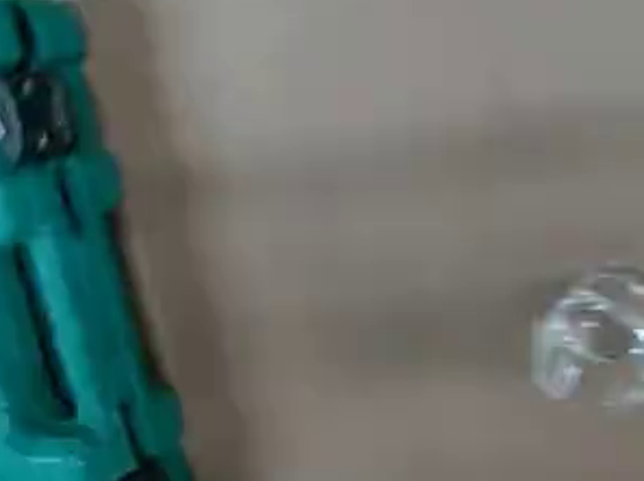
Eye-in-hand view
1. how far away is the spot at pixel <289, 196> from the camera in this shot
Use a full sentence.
From the lens, the spot at pixel <289, 196> is about 44.7 cm away.
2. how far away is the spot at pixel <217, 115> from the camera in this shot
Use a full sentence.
From the lens, the spot at pixel <217, 115> is about 45.4 cm away.
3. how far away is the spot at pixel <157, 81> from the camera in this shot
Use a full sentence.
From the lens, the spot at pixel <157, 81> is about 46.6 cm away.
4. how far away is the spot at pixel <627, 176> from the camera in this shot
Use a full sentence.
From the lens, the spot at pixel <627, 176> is about 36.9 cm away.
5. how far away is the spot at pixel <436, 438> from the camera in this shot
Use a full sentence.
From the lens, the spot at pixel <436, 438> is about 44.4 cm away.
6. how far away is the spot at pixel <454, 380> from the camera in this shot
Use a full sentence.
From the lens, the spot at pixel <454, 380> is about 43.1 cm away.
